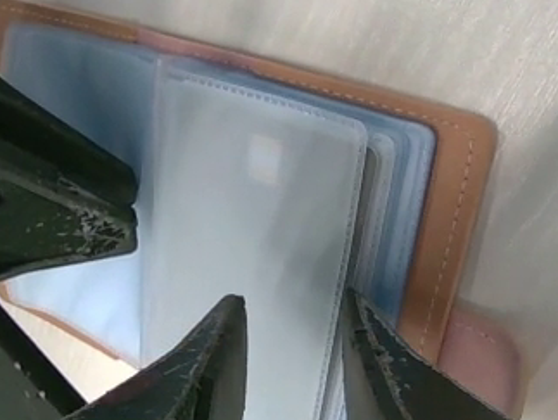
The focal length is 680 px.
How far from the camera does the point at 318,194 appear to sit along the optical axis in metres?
0.148

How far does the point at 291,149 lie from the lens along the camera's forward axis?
0.150 metres

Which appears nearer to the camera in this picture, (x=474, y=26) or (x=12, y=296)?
(x=474, y=26)

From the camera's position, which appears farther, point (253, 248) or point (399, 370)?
point (253, 248)

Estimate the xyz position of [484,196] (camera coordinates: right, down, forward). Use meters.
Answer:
(0.041, -0.003, 0.134)

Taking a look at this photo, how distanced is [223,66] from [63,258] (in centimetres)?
6.4

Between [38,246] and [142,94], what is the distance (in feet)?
0.152

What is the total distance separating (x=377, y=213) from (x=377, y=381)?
5.3 centimetres

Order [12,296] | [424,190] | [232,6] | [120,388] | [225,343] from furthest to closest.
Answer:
[12,296] → [232,6] → [424,190] → [225,343] → [120,388]

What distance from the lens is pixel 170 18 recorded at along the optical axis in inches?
6.92

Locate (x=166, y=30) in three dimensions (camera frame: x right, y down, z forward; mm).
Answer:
(-29, -47, 178)

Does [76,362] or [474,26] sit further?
[76,362]

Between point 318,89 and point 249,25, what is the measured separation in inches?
1.03

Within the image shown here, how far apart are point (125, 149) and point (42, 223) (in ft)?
0.103

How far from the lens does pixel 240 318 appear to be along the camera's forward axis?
13.4 cm

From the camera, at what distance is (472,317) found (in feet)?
0.464

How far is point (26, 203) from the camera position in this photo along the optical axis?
0.536ft

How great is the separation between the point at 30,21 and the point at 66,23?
0.016 metres

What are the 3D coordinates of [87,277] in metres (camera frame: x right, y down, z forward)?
(-0.059, 0.021, 0.210)

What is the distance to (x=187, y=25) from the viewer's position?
0.566 ft

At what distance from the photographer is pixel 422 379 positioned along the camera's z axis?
9.5cm

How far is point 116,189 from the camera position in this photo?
0.607 feet

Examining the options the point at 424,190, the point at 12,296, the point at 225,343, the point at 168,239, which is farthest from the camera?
the point at 12,296
